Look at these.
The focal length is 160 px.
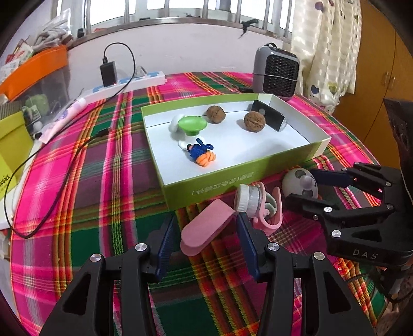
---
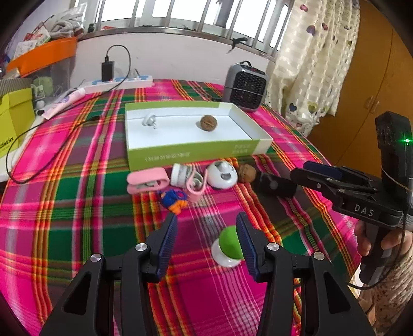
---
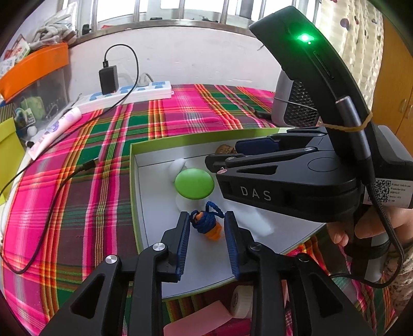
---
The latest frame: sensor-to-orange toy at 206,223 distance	4.3in
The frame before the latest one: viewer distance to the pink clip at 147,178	6.4in
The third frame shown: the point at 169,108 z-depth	11.3in
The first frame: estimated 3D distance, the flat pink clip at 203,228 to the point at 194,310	2.5in
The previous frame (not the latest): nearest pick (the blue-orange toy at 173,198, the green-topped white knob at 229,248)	the green-topped white knob
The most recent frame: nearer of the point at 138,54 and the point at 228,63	the point at 138,54
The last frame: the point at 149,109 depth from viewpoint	11.0in
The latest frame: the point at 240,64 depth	17.7in
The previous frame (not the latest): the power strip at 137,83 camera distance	15.3in
